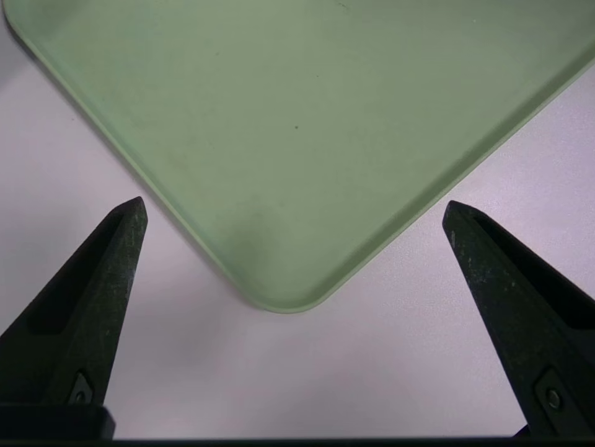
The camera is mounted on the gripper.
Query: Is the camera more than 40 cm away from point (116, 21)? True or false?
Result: False
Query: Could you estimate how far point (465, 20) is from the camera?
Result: 25.2 cm
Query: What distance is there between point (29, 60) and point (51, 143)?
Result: 5.4 cm
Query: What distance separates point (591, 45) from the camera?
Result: 25.8 cm
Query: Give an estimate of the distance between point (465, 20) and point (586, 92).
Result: 8.6 cm
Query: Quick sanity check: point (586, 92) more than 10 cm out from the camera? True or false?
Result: True
